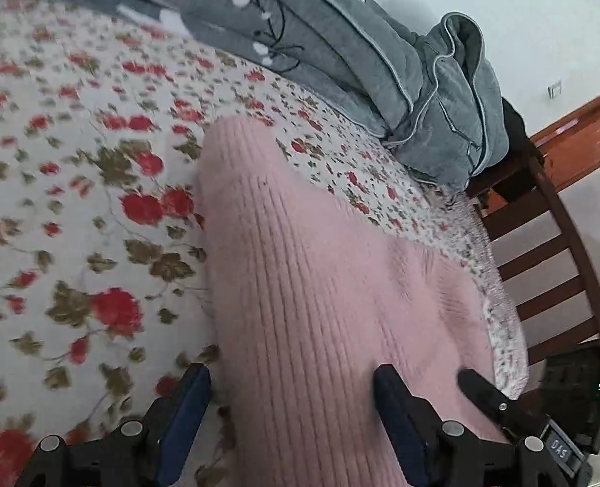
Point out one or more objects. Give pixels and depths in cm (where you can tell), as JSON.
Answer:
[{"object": "grey quilt", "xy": [344, 50], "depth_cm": 36.5}, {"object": "bedsheet", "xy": [50, 226], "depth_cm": 9.7}, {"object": "pink knit sweater", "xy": [319, 304], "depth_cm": 11.2}, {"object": "dark wooden bed rail", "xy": [564, 246]}]

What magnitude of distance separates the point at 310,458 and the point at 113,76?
0.271 meters

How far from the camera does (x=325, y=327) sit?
10.8cm

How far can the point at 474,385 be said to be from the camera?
160mm

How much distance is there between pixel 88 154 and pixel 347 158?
0.987 ft

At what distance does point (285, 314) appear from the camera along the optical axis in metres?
0.108

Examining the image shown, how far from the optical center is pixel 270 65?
0.353 metres

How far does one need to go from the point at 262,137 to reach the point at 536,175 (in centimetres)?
80.7

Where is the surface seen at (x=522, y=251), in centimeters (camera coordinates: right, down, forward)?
(58.5, -0.6, 63.6)

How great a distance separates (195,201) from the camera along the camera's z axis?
165 mm

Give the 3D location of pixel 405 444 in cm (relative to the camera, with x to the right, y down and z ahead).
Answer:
(3.3, 5.8, 7.1)

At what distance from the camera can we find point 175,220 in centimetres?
14.8

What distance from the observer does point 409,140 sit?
52.4 cm

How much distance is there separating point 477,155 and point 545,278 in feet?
1.188

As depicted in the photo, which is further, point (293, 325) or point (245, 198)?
point (245, 198)

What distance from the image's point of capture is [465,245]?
62.0 centimetres

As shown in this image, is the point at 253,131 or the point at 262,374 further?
the point at 253,131

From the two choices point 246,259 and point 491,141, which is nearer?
point 246,259
